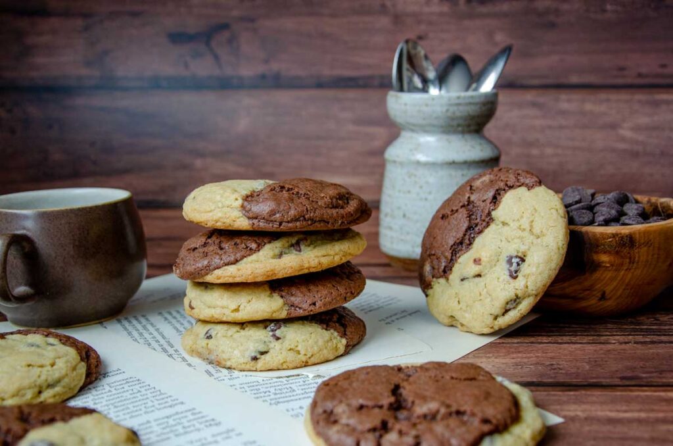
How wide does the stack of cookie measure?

~8.8 cm

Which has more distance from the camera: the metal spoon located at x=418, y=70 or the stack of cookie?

The metal spoon

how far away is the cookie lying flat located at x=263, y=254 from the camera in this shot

~48.4 cm

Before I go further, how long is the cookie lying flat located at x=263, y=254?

~8.4 cm

